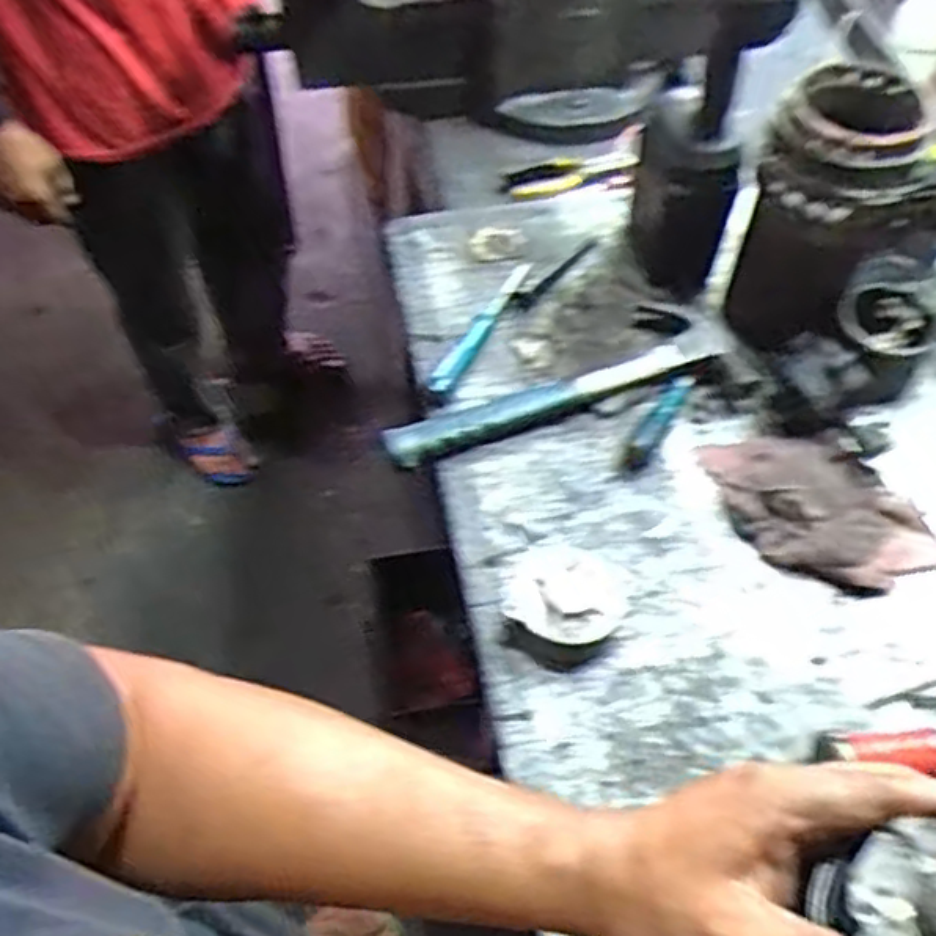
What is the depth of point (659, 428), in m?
0.823
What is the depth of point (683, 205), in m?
0.880
